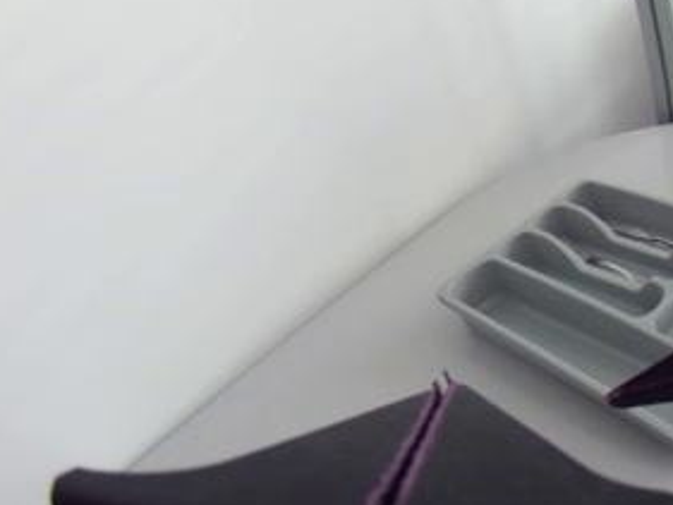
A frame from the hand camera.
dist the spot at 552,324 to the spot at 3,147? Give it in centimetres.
70 cm

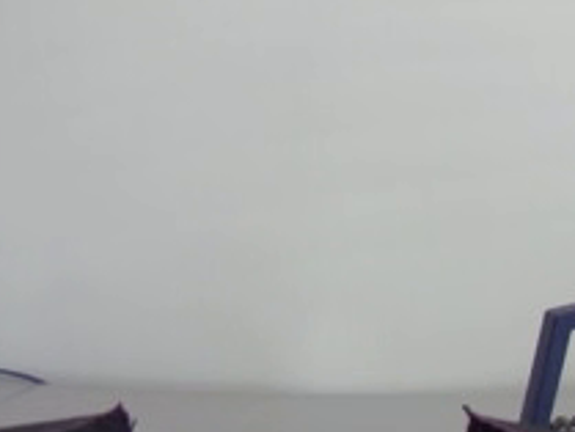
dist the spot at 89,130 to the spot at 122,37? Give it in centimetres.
13 cm

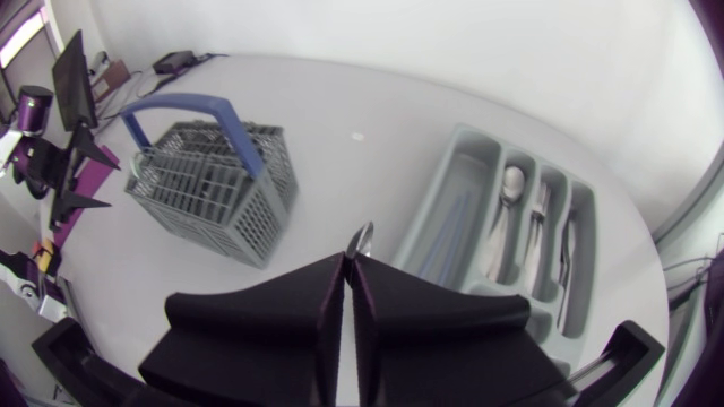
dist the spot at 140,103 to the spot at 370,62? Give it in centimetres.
57 cm

